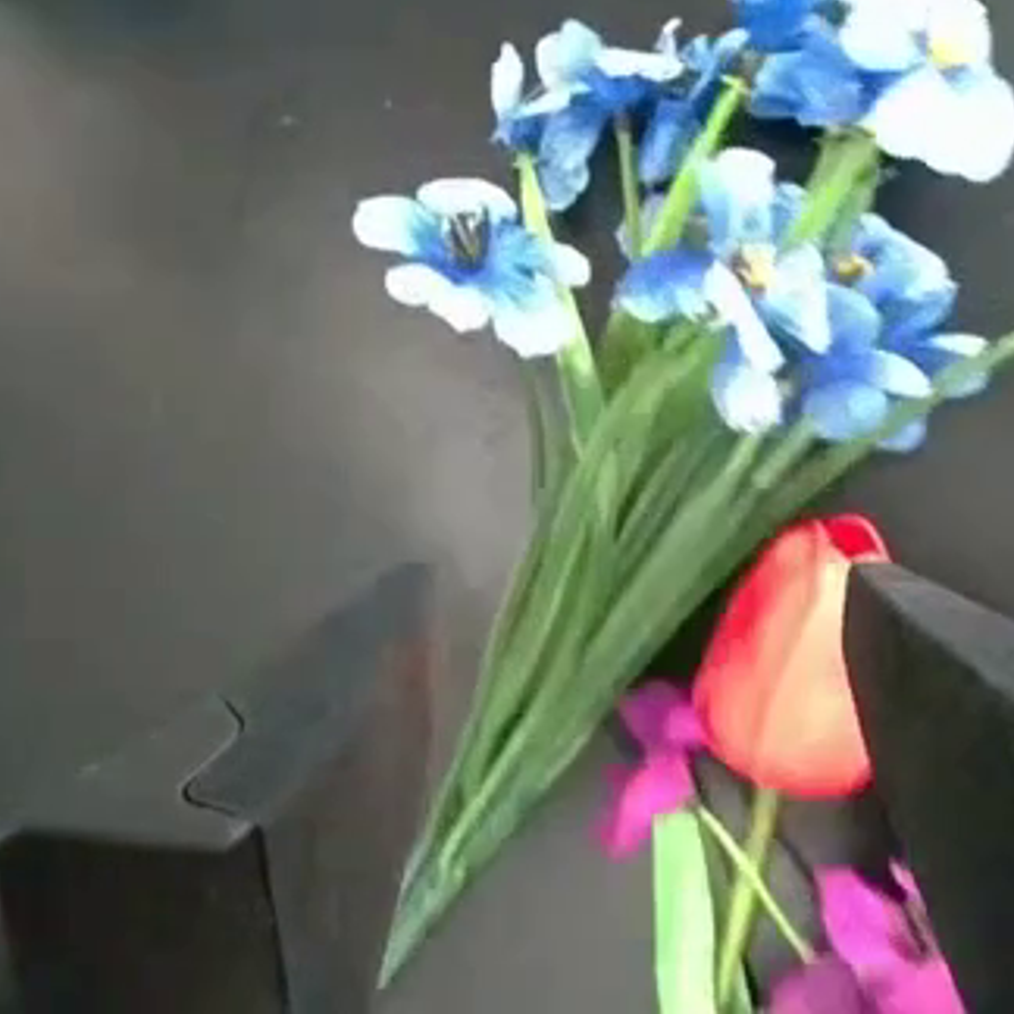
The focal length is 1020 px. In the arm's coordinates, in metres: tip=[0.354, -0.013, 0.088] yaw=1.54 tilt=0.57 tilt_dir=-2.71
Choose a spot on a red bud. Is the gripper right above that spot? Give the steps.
Red bud: pixel (783, 655)
Going straight down, the gripper lands at: (744, 602)
Offset right in the picture ≈ 0.007 m
Offset up in the picture ≈ -0.009 m
Picture right, in the arm's axes = (cos(yaw), sin(yaw)) = (cos(1.54), sin(1.54)) = (0.031, 1.000)
Picture up, in the arm's axes = (-sin(yaw), cos(yaw)) = (-1.000, 0.031)
Move = offset right · picture right + offset up · picture up = 0.007 · (0.031, 1.000) + (-0.009) · (-1.000, 0.031) = (0.009, 0.007) m
New position = tip + move = (0.354, -0.013) + (0.009, 0.007) = (0.363, -0.006) m
Length of the move = √(0.009² + 0.007²) = 0.011 m
Lined up (within 0.02 m)? 0.011 < 0.02, so yes
